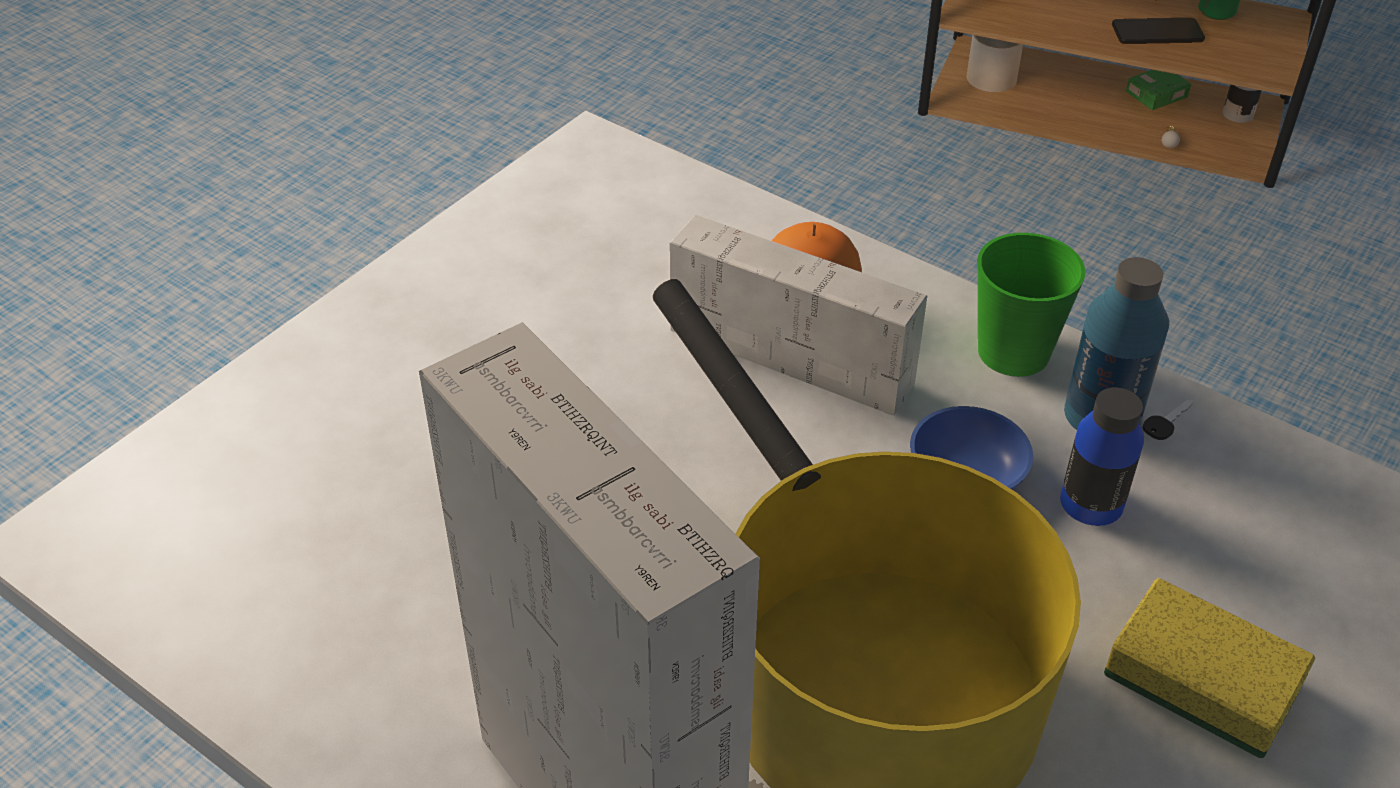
Distance from camera to the bottle located at column 1104, row 459: does it exceed 50 cm?
A) Yes
B) No
A)
the camera and the box located at column 803, row 313 more than 90 cm apart?
A) No
B) Yes
B)
What's the depth of the cup located at column 1020, row 321 in this frame?
A) 164 cm
B) 110 cm
B)
Please tell me the depth of the pot located at column 891, row 607 as seen from the camera.
A) 99 cm
B) 58 cm
A)
Is the distance from the camera to point column 1340, row 671 greater than the distance to point column 119, row 218?
A) No
B) Yes
A)
